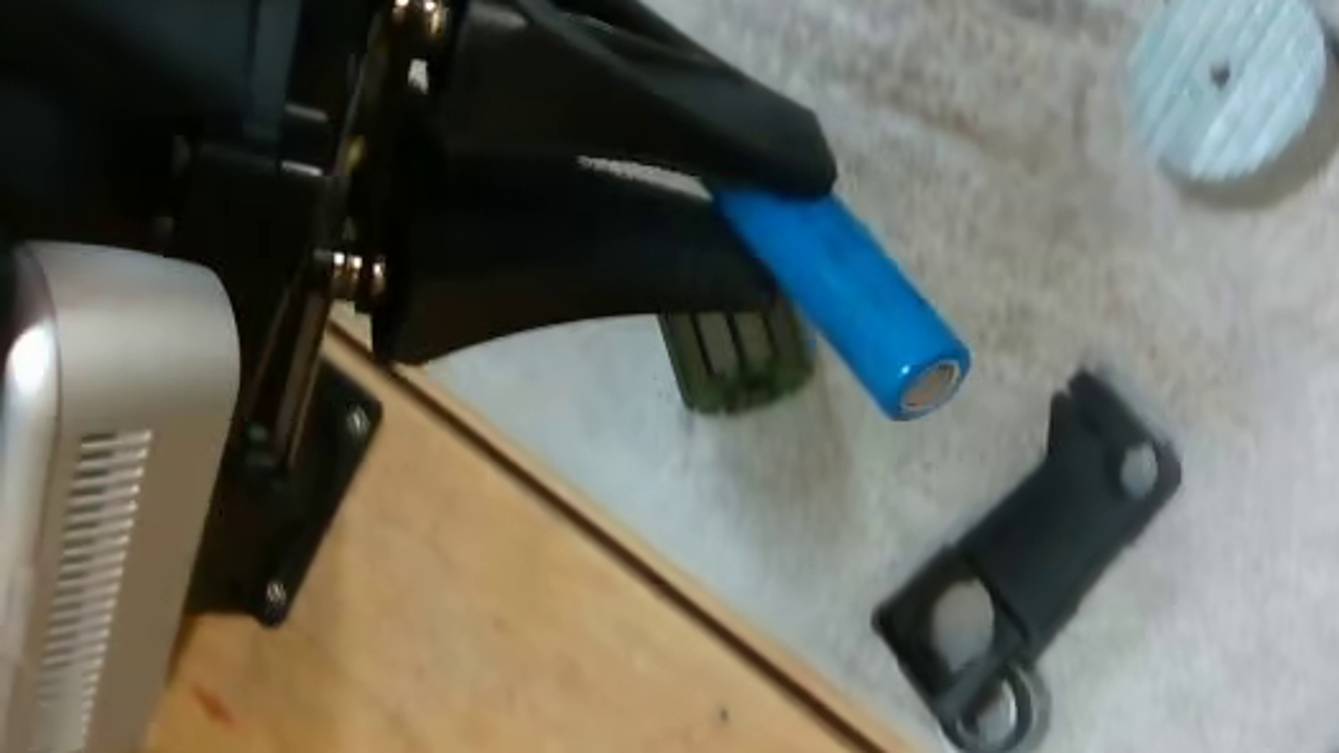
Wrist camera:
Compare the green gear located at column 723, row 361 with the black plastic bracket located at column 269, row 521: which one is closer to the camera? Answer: the green gear
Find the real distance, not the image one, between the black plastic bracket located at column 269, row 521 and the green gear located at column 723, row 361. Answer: 205 mm
